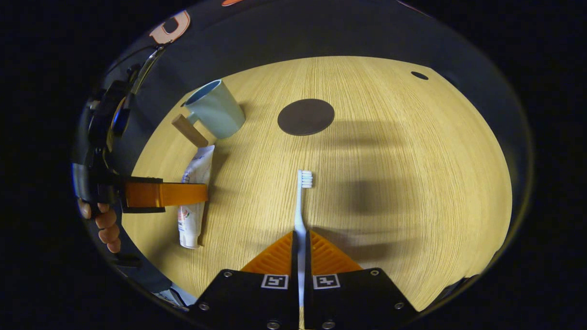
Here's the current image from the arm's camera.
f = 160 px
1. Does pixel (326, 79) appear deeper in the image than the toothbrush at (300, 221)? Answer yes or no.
Yes.
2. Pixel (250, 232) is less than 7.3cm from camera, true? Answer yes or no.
No.
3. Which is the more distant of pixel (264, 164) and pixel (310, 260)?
pixel (264, 164)
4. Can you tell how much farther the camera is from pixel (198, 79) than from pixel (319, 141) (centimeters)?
26.5
